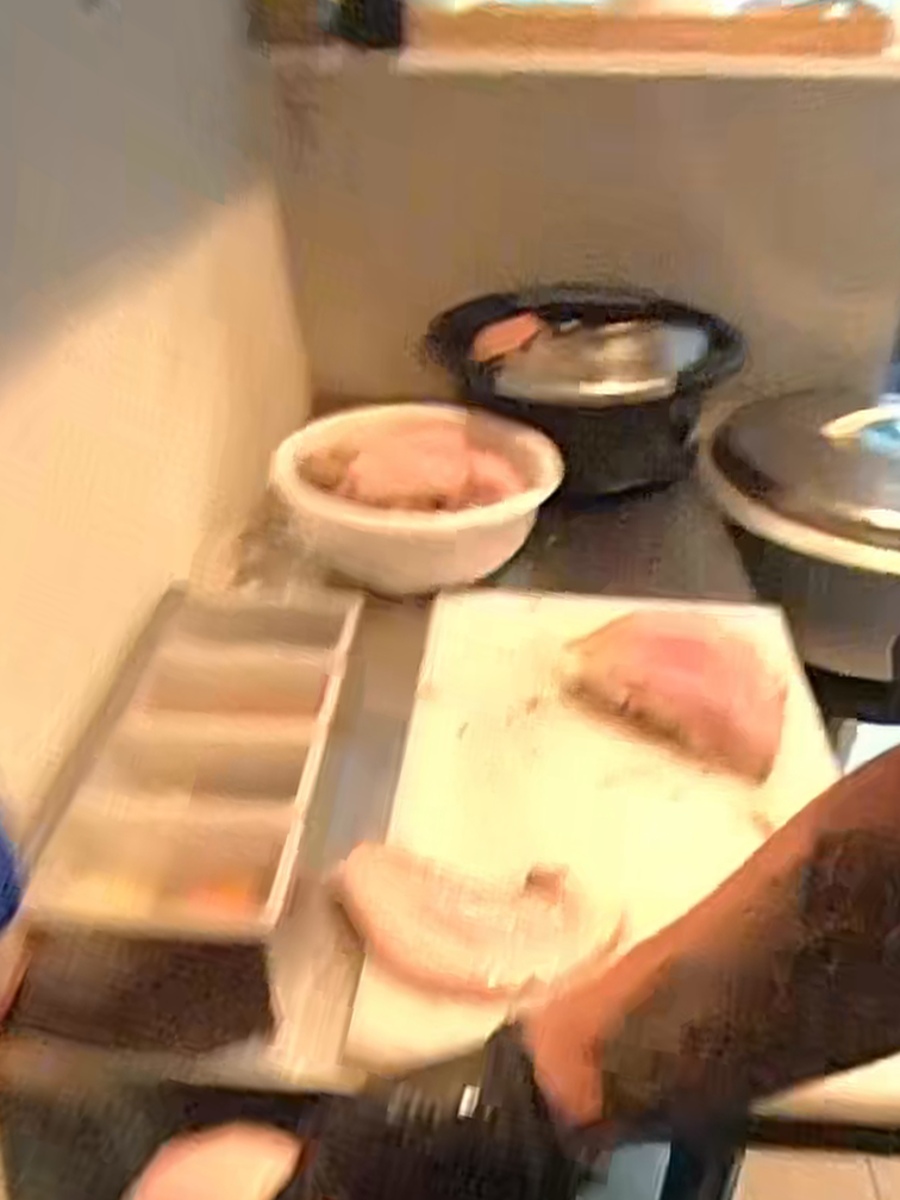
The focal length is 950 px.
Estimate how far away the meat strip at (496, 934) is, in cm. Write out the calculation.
Endpoints: (334, 886), (624, 927)
True size ≈ 16.4 cm
Size in pixels = sqrt((624 - 334)^2 + (927 - 886)^2) = 293 px
Depth = focal length * true size / size in pixels = 950 * 16.4 / 293 = 53.2 cm
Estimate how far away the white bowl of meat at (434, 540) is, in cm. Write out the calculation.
Endpoints: (269, 479), (562, 479)
True size ≈ 28.1 cm
Size in pixels = 562 - 269 = 293 px
Depth = focal length * true size / size in pixels = 950 * 28.1 / 293 = 91.1 cm
